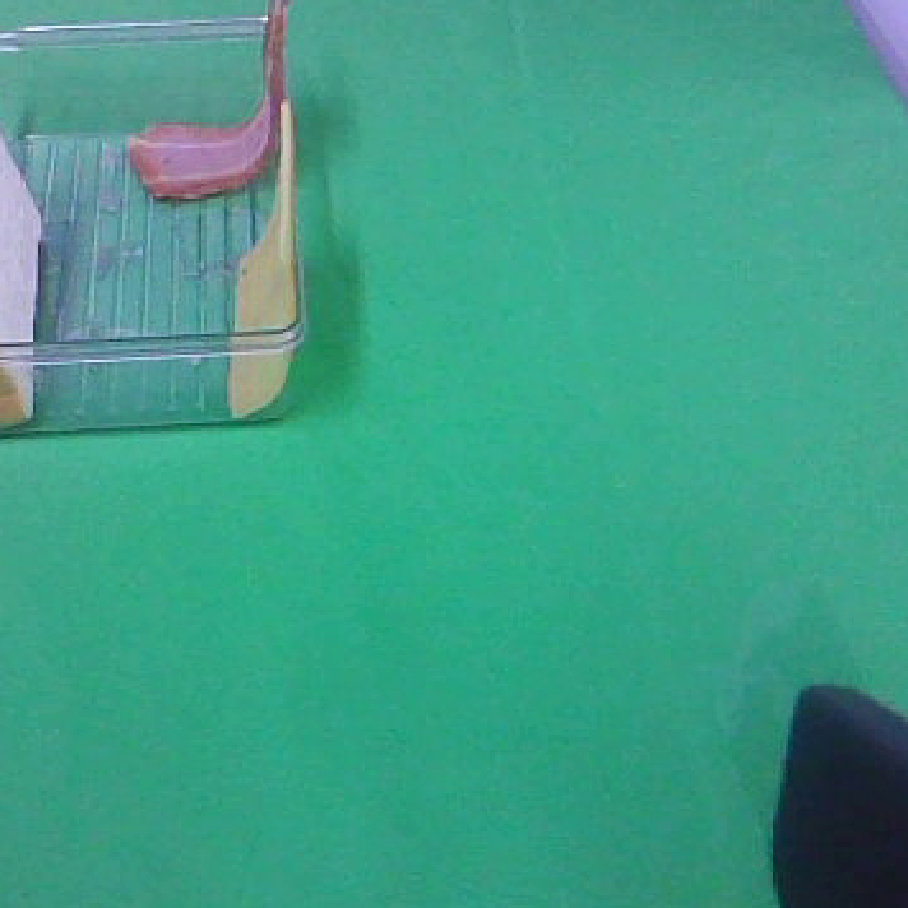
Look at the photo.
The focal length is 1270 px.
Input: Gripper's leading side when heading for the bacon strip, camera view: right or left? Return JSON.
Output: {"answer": "left"}
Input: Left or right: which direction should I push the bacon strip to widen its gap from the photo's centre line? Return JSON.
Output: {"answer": "left"}
